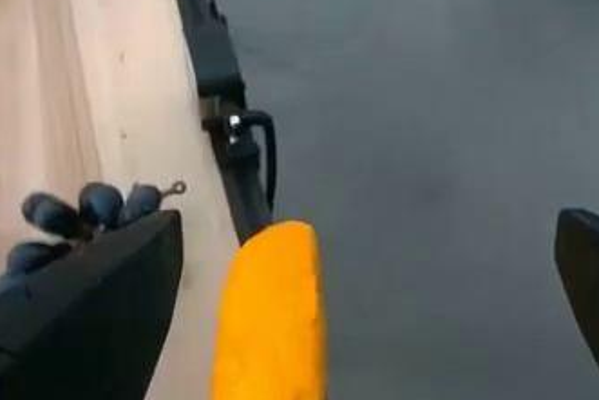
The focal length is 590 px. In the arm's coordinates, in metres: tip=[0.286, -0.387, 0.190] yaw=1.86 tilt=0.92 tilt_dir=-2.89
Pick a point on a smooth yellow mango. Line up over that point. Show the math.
Smooth yellow mango: at (268, 386)
Going straight down, the gripper lands at: (330, 377)
Error right in the picture ≈ -0.025 m
Error up in the picture ≈ -0.004 m
Picture right, in the arm's axes = (cos(yaw), sin(yaw)) = (cos(1.86), sin(1.86)) = (-0.285, 0.958)
Picture up, in the arm's axes = (-sin(yaw), cos(yaw)) = (-0.958, -0.285)
Move = error right · picture right + error up · picture up = -0.025 · (-0.285, 0.958) + (-0.004) · (-0.958, -0.285) = (0.011, -0.023) m
Target = tip + move = (0.286, -0.387) + (0.011, -0.023) = (0.297, -0.410) m
Length of the move = √(0.011² + (-0.023)²) = 0.025 m
Lined up before the move (within 0.02 m)? 0.025 ≥ 0.02, so no
